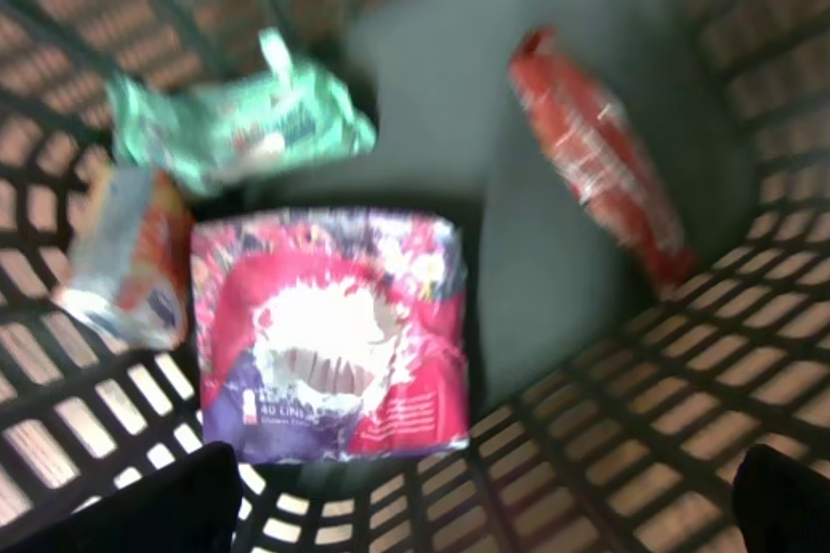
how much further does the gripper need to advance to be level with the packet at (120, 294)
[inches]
~4.6 inches.

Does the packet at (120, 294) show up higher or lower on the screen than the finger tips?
Higher.

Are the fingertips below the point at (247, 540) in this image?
No.

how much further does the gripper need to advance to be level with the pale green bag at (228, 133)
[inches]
~7.4 inches.

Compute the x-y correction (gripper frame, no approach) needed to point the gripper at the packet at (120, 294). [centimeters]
14.7 centimeters to the left; 2.2 centimeters down.

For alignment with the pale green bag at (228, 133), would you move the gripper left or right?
Left.

